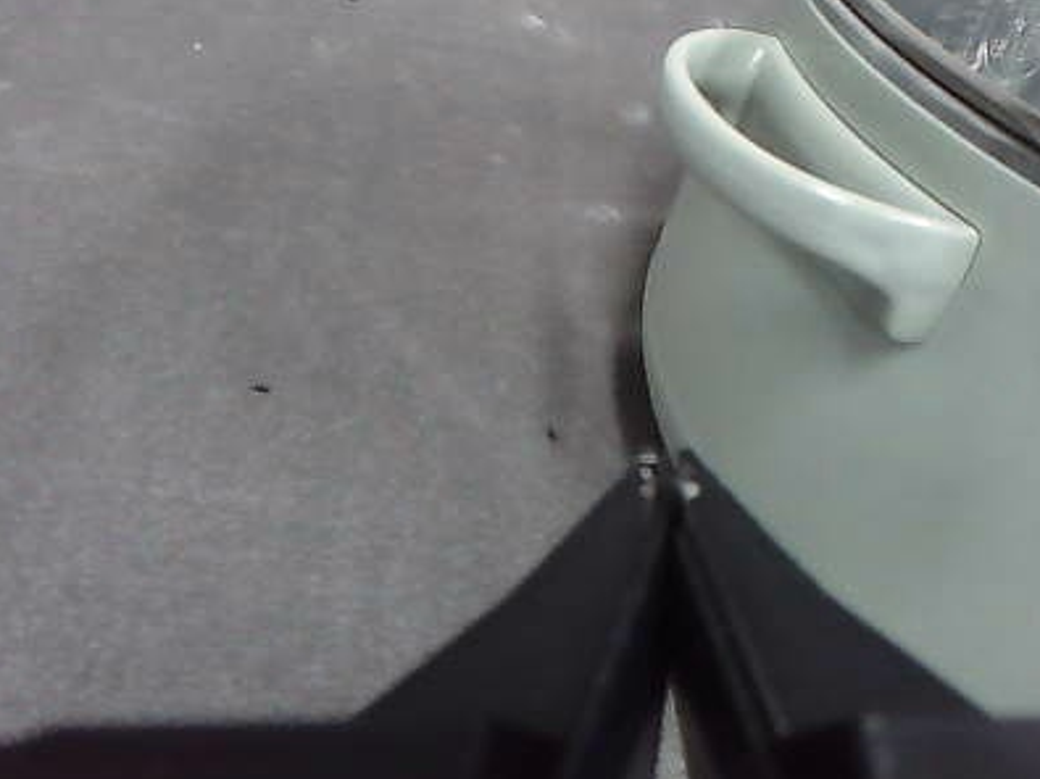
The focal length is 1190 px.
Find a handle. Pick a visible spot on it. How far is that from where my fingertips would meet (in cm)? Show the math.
Where the fingertips would meet: pixel (666, 489), depth ≈ 13.3 cm
Handle: pixel (872, 227), depth ≈ 20.1 cm
Forward = object depth - fingertip depth = 20.1 - 13.3 = 6.8 cm
Right of the fingertips ≈ 3.5 cm
Down from the fingertips ≈ -3.0 cm
Total distance = √(forward² + right² + down²) = √(6.8² + 3.5² + (-3.0)²) = 8.2 cm
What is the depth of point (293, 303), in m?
0.324
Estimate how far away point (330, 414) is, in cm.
29.4
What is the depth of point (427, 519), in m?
0.275
